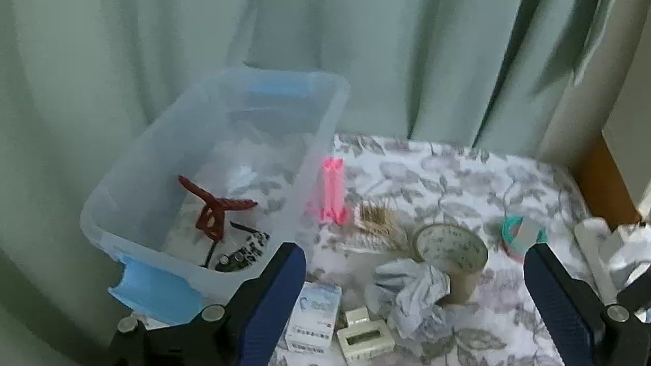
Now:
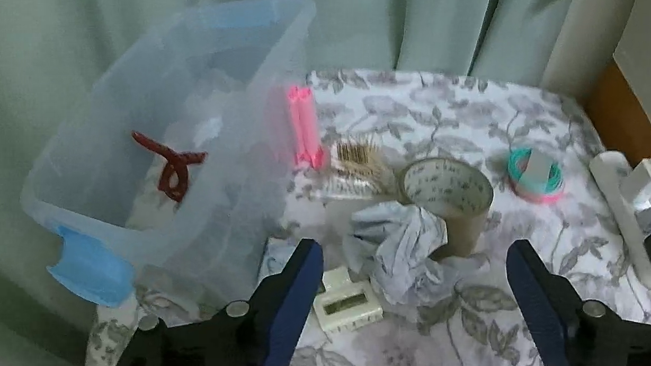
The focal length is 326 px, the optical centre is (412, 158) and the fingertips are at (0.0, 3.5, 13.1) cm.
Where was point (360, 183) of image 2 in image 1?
[378, 240]
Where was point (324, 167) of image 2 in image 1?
[348, 225]
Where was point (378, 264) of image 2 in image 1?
[397, 307]
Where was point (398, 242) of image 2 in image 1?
[413, 291]
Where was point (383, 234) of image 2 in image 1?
[401, 285]
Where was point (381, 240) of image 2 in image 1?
[399, 289]
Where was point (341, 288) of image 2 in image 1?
[360, 325]
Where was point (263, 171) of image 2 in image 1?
[293, 222]
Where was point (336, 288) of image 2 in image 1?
[356, 325]
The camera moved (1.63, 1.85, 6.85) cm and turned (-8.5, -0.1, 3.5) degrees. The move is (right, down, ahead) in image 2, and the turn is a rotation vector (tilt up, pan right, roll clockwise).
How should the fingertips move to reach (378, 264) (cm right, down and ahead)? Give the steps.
Same point in image 1: (397, 307)
Lens distortion: small
With the camera's turn undone = (397, 307) rotated by (8.5, 0.1, -3.5) degrees = (406, 252)
Shift in x = 406 − 378 = 28 px
Pixels from centre = 406 − 412 = -6 px
Depth = (focal length × move right − pixels from centre × move ahead) / shift = (326 × 1.63 − (-6) × 6.85) / 28 = (531.38 − (-41.1)) / 28 = 572.48 / 28 = 20.4 cm
Right of the camera ≈ -2.2 cm
Down from the camera ≈ 6.9 cm
From the fingertips = (right, down, depth) − fingertips = (-2.2, 6.9, 20.4) − (0.0, 3.5, 13.1) = (-2.2, 3.4, 7.3) cm
Is that point where the fingertips would close? no
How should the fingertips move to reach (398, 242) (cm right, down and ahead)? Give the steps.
Same point in image 1: (413, 291)
Lens distortion: small
With the camera's turn undone = (413, 291) rotated by (8.5, 0.1, -3.5) degrees = (420, 237)
Shift in x = 420 − 398 = 22 px
Pixels from centre = 420 − 412 = 8 px
Depth = (focal length × move right − pixels from centre × move ahead) / shift = (326 × 1.63 − 8 × 6.85) / 22 = (531.38 − 54.8) / 22 = 476.58 / 22 = 21.7 cm
Right of the camera ≈ -1.0 cm
Down from the camera ≈ 5.7 cm
From the fingertips = (right, down, depth) − fingertips = (-1.0, 5.7, 21.7) − (0.0, 3.5, 13.1) = (-1.0, 2.2, 8.6) cm
Is that point where the fingertips would close? no
